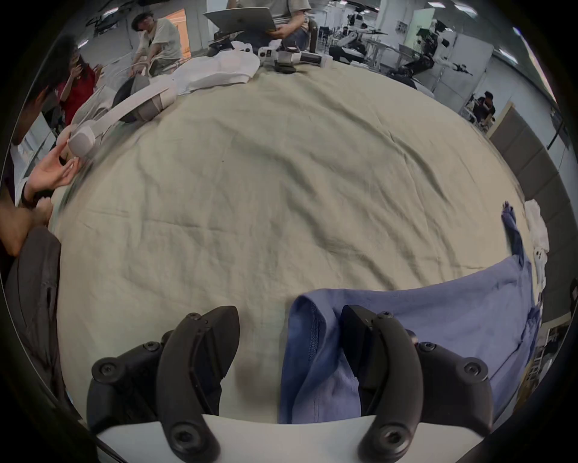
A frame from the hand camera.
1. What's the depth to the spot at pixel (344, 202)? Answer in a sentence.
From the lens, the spot at pixel (344, 202) is about 136 millimeters away.
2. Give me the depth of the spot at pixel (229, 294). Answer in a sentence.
The spot at pixel (229, 294) lies at roughly 106 millimeters from the camera.
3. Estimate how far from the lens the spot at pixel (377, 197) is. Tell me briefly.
The spot at pixel (377, 197) sits 141 millimeters from the camera.
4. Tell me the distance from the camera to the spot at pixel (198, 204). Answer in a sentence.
The depth at the spot at pixel (198, 204) is 132 millimeters.
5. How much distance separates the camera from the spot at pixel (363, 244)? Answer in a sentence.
By my estimate, the spot at pixel (363, 244) is 123 millimeters from the camera.
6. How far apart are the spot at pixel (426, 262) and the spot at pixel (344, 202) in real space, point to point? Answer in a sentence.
The distance separating the spot at pixel (426, 262) and the spot at pixel (344, 202) is roughly 93 millimeters.
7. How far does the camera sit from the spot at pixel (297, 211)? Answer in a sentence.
The camera is separated from the spot at pixel (297, 211) by 131 millimeters.
